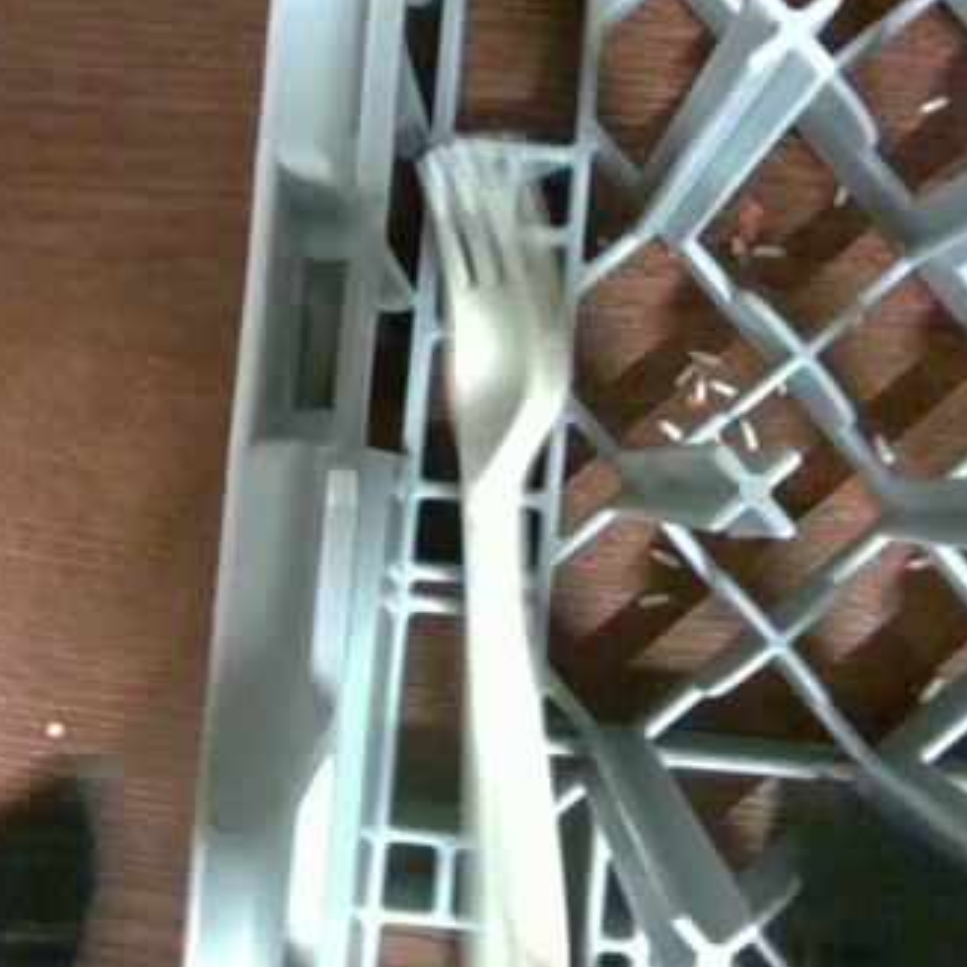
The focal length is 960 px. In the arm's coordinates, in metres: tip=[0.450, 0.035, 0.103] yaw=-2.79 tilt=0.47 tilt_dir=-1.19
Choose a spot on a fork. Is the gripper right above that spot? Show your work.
Fork: pixel (510, 323)
Spot straight below the gripper: (454, 661)
Error right in the image ≈ 0.009 m
Error up in the image ≈ 0.064 m
Image right, in the arm's axes = (cos(yaw), sin(yaw)) = (cos(-2.79), sin(-2.79)) = (-0.939, -0.344)
Image up, in the arm's axes = (-sin(yaw), cos(yaw)) = (0.344, -0.939)
Move = error right × image right + error up × image up = 0.009 × (-0.939, -0.344) + 0.064 × (0.344, -0.939) = (0.014, -0.063) m
Target = tip + move = (0.450, 0.035) + (0.014, -0.063) = (0.464, -0.028) m
Distance to move = √(0.014² + (-0.063)²) = 0.065 m
Lined up (within 0.02 m)? 0.065 ≥ 0.02, so no
